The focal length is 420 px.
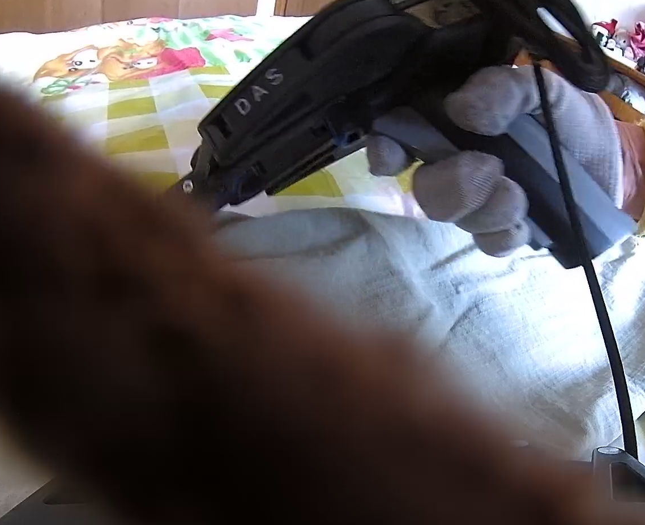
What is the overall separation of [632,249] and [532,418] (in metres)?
0.261

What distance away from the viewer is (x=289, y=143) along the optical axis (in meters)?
0.191

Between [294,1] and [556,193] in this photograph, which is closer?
[556,193]

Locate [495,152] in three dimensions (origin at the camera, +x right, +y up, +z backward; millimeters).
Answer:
(70, 48, -162)

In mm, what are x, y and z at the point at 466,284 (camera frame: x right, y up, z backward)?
(87, -12, -246)

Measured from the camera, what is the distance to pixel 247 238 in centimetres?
24.5

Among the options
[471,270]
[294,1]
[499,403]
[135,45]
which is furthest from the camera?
[294,1]

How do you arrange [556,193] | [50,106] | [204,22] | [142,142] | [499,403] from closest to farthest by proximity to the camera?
[556,193] < [499,403] < [142,142] < [50,106] < [204,22]

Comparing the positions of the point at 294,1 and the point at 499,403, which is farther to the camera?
the point at 294,1

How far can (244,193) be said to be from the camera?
0.698 ft

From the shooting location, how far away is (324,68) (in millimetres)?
137

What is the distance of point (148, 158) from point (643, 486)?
1.143ft

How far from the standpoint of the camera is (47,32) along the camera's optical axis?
158.0 centimetres

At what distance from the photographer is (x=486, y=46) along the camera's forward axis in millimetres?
149

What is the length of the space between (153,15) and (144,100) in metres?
1.908

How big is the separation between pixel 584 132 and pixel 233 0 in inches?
92.59

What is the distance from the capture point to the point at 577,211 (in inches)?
6.13

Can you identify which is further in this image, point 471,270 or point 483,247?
point 471,270

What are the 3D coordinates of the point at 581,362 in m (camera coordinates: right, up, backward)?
(0.150, -0.054, -0.207)

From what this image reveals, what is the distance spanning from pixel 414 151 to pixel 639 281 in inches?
10.07

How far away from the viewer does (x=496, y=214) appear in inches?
6.37

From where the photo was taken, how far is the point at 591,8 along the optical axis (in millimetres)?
1515

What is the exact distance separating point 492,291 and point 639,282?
0.163 metres
